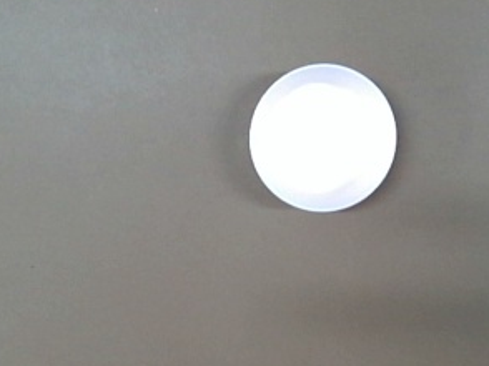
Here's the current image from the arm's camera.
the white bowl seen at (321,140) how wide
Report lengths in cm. 12.4
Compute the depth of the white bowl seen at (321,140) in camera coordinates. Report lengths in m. 0.560
